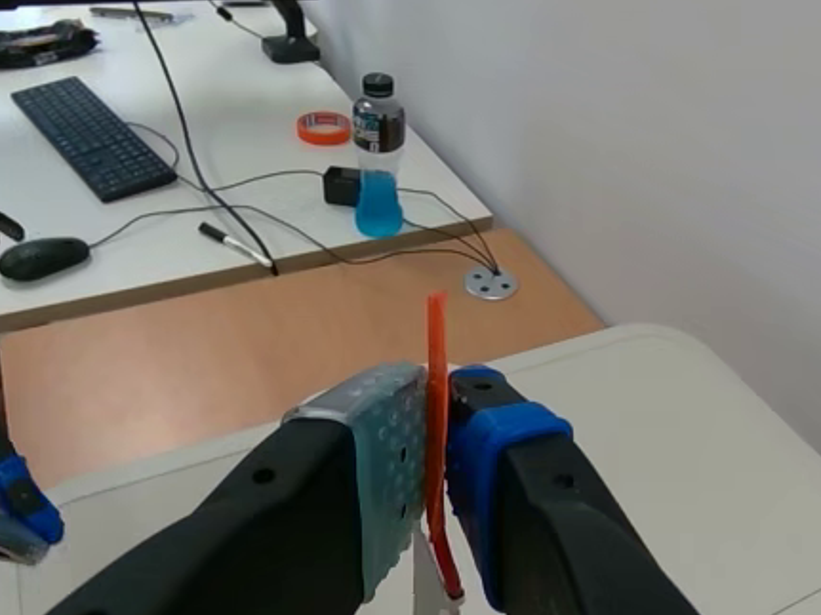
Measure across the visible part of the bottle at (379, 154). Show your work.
True span ≈ 22.2 cm
Edge pixels: (379, 73), (379, 237)
Apparent span = 237 - 73 = 164 px
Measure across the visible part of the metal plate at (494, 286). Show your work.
True span ≈ 7.3 cm
Edge pixels: (465, 280), (517, 289)
Apparent span = sqrt((517 - 465)^2 + (289 - 280)^2) = 53 px
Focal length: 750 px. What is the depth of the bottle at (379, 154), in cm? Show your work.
Depth = focal length * true span / apparent span = 750 * 22.2 / 164 = 101.5 cm
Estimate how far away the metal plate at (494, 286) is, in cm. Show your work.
Depth = focal length * true span / apparent span = 750 * 7.3 / 53 = 103.3 cm
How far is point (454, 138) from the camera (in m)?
1.213
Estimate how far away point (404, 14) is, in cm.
123.8
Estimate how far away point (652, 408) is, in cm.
57.6
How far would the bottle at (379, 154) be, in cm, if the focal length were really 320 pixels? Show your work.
Depth = focal length * true span / apparent span = 320 * 22.2 / 164 = 43.3 cm
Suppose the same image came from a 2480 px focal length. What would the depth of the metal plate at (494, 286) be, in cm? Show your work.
Depth = focal length * true span / apparent span = 2480 * 7.3 / 53 = 341.6 cm
